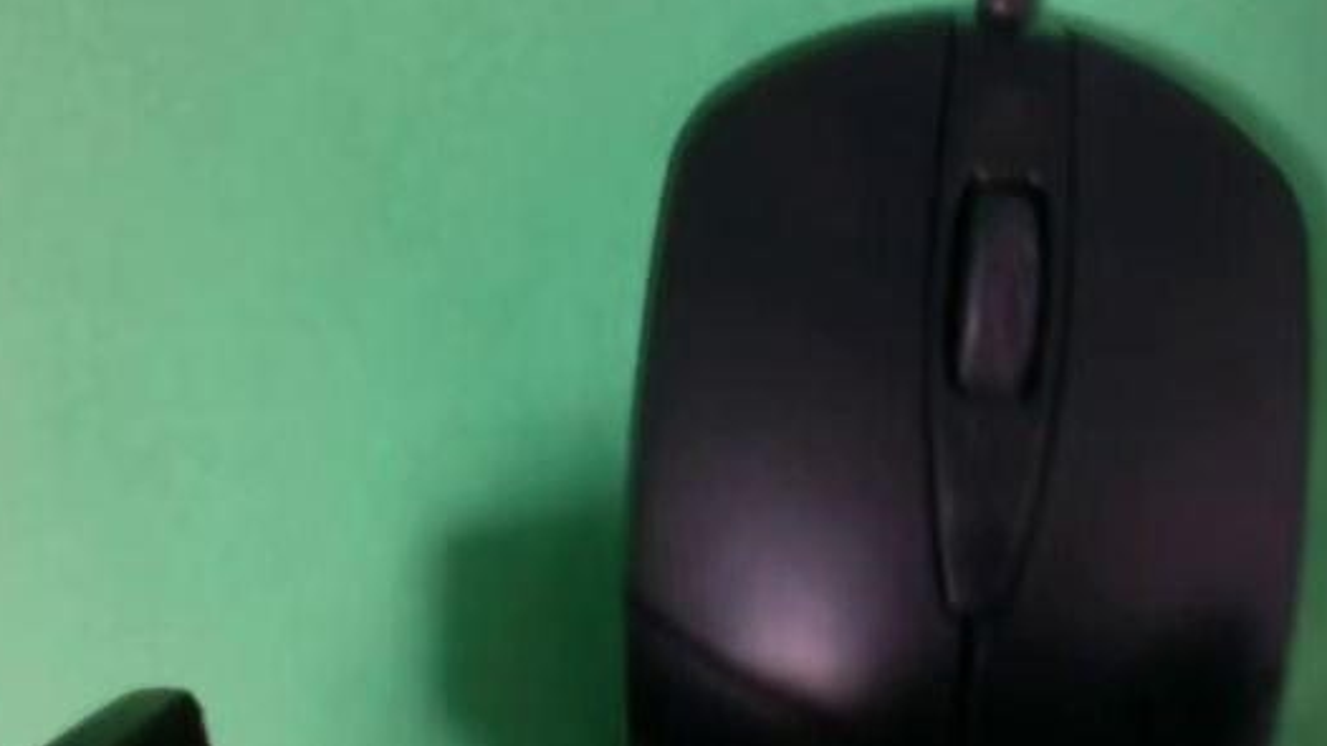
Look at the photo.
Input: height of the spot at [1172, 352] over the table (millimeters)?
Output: ~20 millimeters
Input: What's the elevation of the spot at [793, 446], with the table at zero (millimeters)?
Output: ~22 millimeters
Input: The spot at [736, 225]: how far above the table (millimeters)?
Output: ~16 millimeters
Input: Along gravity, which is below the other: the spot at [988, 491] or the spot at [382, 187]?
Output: the spot at [382, 187]
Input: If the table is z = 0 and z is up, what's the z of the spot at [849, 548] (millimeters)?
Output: ~24 millimeters
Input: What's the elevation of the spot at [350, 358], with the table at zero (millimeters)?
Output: ~0 millimeters
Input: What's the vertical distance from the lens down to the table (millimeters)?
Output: ~153 millimeters
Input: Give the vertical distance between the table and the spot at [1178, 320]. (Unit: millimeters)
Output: ~19 millimeters
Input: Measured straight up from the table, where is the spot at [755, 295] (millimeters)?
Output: ~18 millimeters
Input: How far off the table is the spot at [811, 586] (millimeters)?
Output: ~24 millimeters
